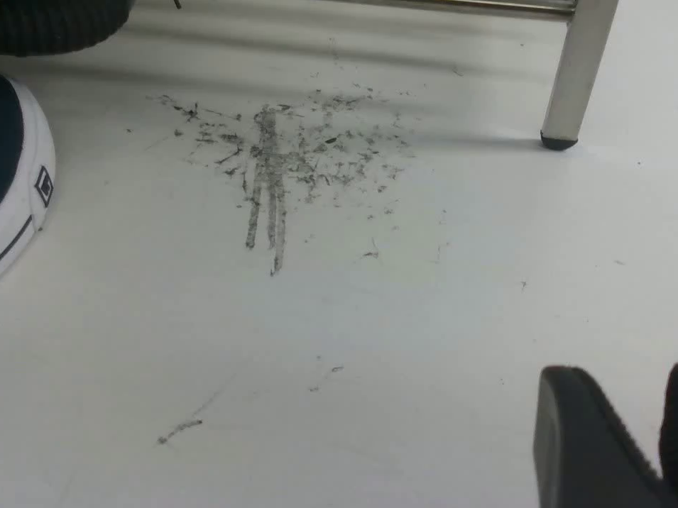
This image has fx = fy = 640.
From the camera's viewpoint, the farther of point (480, 325) and point (136, 25) is point (136, 25).
Point (537, 360) appears at a camera distance of 28.9 centimetres.
Along the camera's viewing axis, point (49, 387) is 29.2 centimetres out.
Measured from the camera, point (656, 267) is 32.9 centimetres away.
Comparing how far point (116, 234) and point (77, 328) are from the camera, the nearer is point (77, 328).
The distance separating point (480, 325) and point (77, 328) is roughly 19.4 centimetres.
